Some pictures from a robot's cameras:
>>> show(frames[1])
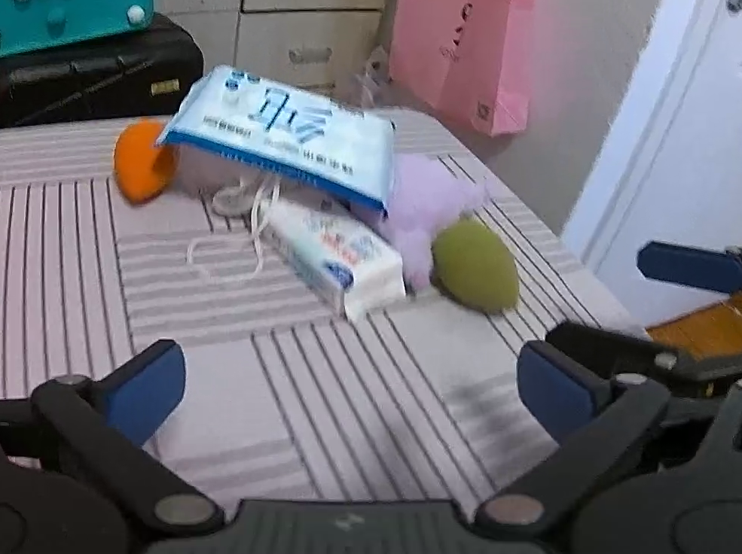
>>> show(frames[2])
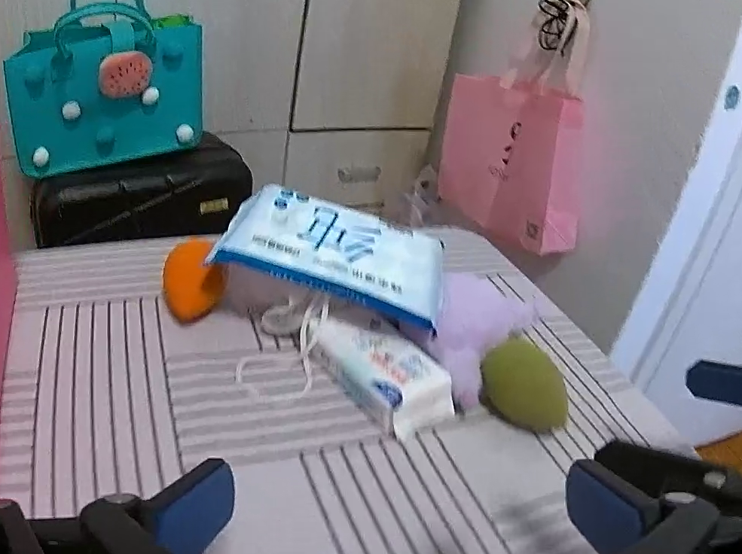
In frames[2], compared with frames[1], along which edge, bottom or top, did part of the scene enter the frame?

Top.

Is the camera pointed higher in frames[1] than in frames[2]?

No.

